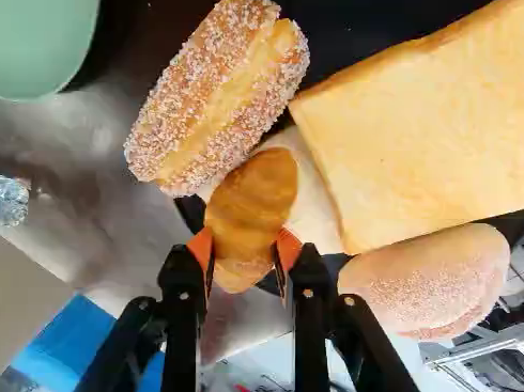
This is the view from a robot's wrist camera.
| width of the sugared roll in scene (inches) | 2.3 |
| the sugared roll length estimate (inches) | 4.6 |
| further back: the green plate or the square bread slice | green plate |
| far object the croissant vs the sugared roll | croissant |
